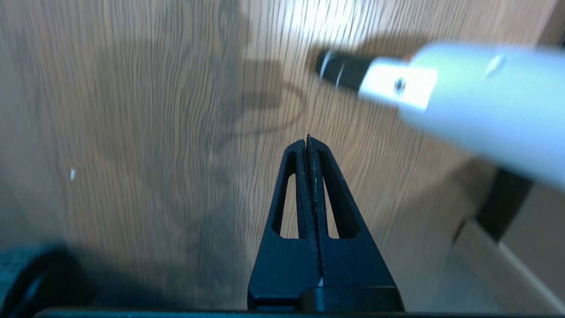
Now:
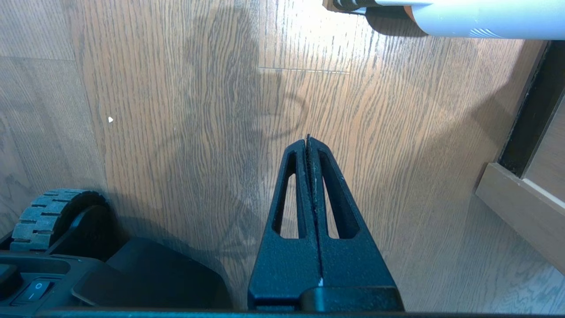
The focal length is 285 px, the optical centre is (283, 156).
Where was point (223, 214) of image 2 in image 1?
[197, 264]
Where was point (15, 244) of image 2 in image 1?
out of view
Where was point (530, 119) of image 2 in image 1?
[508, 186]
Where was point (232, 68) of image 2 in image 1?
[207, 127]
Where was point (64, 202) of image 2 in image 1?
[18, 267]
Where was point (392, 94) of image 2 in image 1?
[374, 156]
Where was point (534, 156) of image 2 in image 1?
[511, 226]
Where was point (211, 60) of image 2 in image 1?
[184, 118]
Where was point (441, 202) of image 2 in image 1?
[419, 254]
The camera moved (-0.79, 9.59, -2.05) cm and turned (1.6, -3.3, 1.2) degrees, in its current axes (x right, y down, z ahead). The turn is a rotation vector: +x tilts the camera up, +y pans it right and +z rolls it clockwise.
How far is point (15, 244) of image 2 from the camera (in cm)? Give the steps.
Same point in image 1: out of view, so can't triangulate
Depth by eye ≈ 35.8 cm
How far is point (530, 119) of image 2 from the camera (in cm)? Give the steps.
Same point in image 1: (508, 186)
Lens distortion: small
With the camera's turn undone = (508, 186) rotated by (-1.6, 3.3, -1.2) degrees = (537, 191)
Parallax in y = 191 − 119 = 72 px
Pixels from centre = 191 − 156 = 35 px
Depth = (focal length × move down − pixels from centre × move ahead) ÷ parallax = (285 × 9.59 − 35 × (-2.05)) ÷ 72 = (2733.15 − (-71.75)) ÷ 72 = 2804.9 ÷ 72 = 39.0 cm
